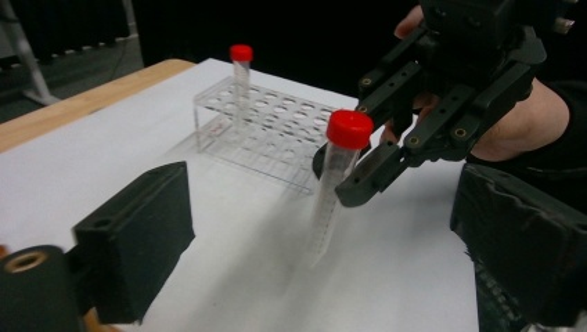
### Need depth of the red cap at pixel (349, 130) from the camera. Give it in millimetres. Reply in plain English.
The red cap at pixel (349, 130) sits about 136 mm away.

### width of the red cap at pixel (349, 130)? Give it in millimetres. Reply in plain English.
Around 20 mm across.

